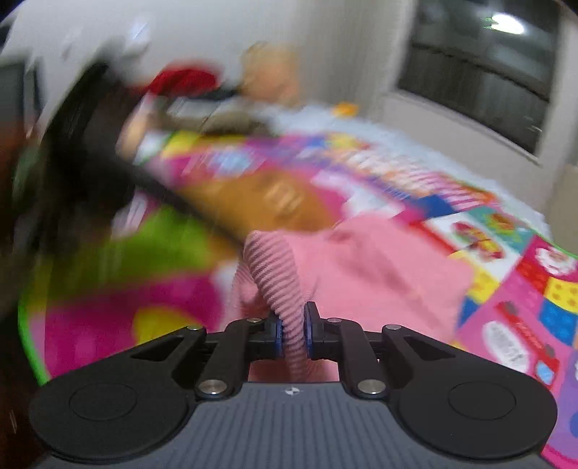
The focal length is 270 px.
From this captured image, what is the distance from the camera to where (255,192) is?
0.378 m

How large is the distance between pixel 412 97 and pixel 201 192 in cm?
222.5

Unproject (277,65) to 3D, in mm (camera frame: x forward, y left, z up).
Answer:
(1049, 66, 841)

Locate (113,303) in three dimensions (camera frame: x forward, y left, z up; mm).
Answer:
(207, 165, -52)

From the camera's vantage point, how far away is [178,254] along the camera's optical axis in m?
0.272

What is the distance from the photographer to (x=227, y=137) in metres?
0.632

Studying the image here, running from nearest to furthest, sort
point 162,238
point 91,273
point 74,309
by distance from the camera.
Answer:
point 74,309, point 91,273, point 162,238

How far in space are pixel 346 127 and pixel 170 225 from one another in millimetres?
981

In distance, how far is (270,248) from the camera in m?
0.131

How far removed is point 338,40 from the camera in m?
1.867

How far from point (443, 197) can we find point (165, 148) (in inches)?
26.79

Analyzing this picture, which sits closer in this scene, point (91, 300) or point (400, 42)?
point (91, 300)

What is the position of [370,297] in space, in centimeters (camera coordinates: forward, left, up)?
(22.6, -6.7, -4.3)

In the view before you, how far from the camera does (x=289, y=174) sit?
44.7cm

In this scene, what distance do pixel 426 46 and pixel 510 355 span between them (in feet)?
8.146

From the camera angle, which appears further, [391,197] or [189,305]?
[391,197]

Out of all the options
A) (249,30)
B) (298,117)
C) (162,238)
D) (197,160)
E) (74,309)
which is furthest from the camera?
(249,30)

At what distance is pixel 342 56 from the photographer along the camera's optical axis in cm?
197.9

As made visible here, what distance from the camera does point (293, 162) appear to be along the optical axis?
0.517 meters

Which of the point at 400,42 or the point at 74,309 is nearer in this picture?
the point at 74,309

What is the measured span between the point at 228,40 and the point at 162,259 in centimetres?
178.4

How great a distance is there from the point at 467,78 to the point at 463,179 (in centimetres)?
155.3

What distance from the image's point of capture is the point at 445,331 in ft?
0.711
